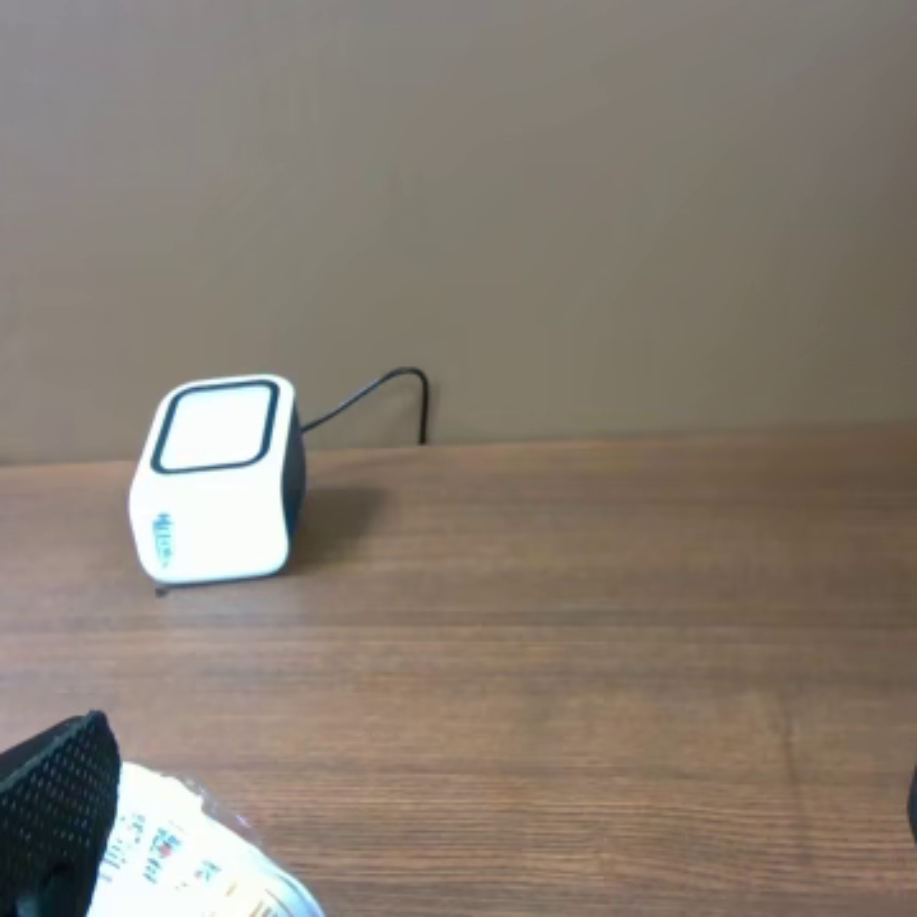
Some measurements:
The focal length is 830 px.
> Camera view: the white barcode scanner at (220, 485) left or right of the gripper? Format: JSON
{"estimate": "left"}
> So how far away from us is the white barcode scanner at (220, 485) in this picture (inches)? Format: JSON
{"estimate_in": 18.6}
